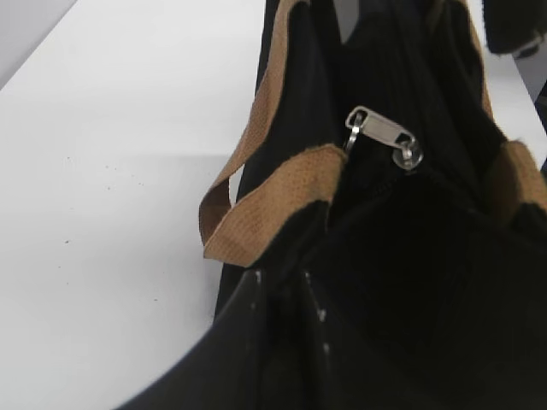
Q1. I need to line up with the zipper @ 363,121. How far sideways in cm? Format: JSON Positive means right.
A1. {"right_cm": 2.6}

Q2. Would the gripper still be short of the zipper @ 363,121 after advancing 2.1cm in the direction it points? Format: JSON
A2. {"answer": true}

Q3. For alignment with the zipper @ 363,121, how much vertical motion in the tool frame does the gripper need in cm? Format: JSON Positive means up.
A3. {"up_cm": 4.8}

